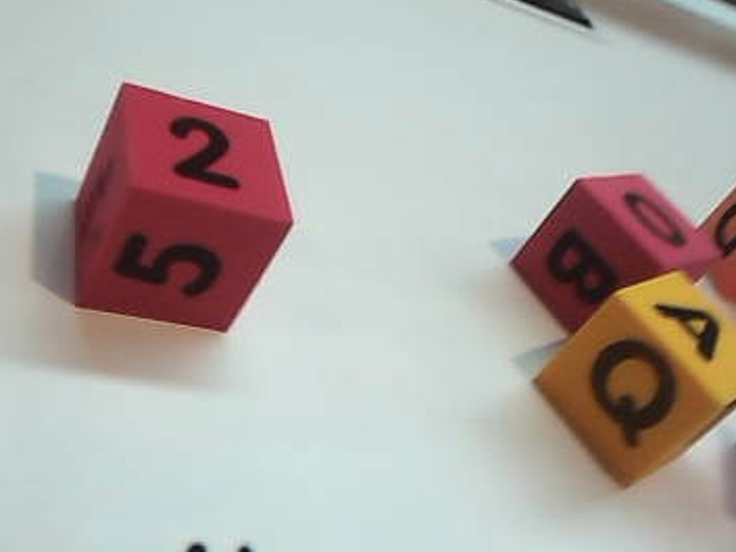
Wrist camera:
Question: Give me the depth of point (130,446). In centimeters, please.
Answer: Approximately 25.7 centimeters.

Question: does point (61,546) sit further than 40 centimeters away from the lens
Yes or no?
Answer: No.

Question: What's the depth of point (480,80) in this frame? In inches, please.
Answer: Approximately 21.8 inches.

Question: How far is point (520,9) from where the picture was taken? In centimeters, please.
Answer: Approximately 68.0 centimeters.

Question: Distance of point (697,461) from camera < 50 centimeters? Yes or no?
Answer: Yes.

